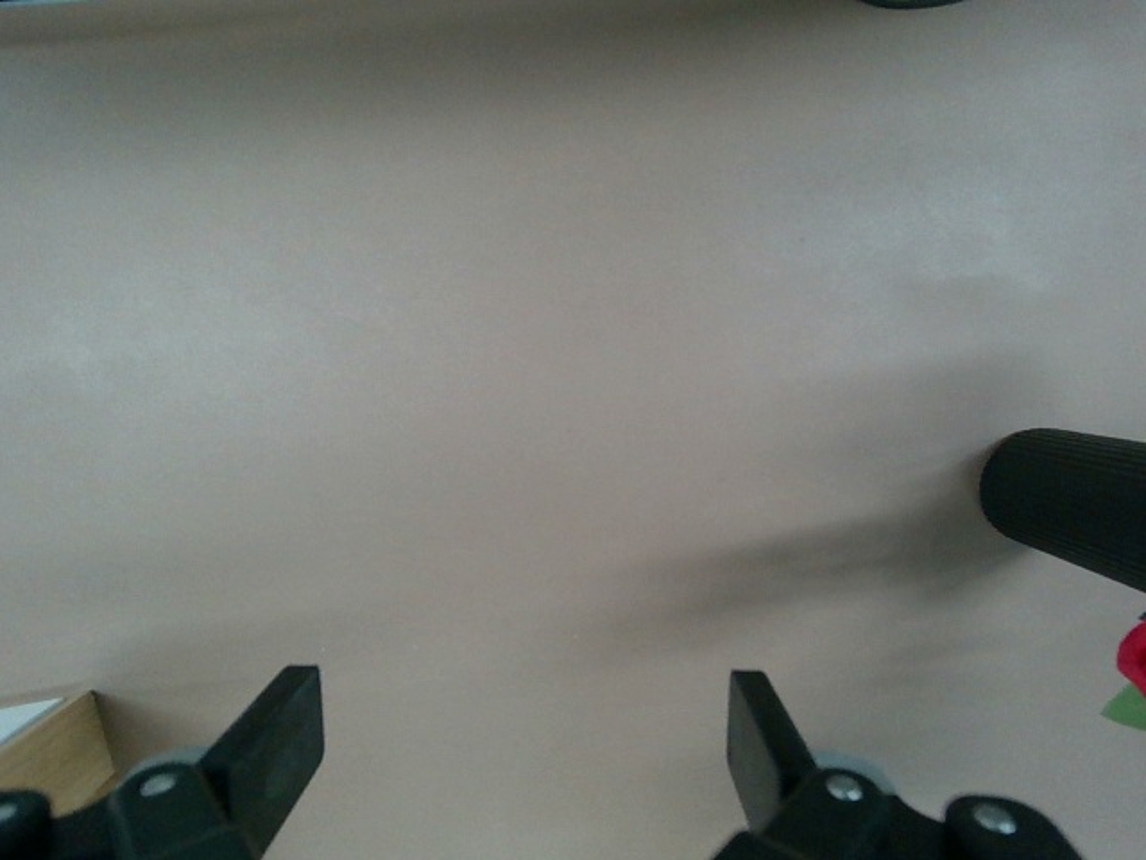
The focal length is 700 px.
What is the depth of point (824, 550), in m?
0.577
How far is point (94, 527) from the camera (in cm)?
56.0
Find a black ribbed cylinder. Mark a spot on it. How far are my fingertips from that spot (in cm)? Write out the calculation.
Where the fingertips would meet: pixel (532, 685), depth ≈ 16.4 cm
Black ribbed cylinder: pixel (1060, 491), depth ≈ 47.6 cm
Ahead = object depth - fingertip depth = 47.6 - 16.4 = 31.2 cm
Right of the fingertips ≈ 34.6 cm
Down from the fingertips ≈ -1.9 cm
Total distance = sqrt(ahead^2 + right^2 + down^2) = sqrt(31.2^2 + 34.6^2 + (-1.9)^2) = 46.6 cm
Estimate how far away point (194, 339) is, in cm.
54.4
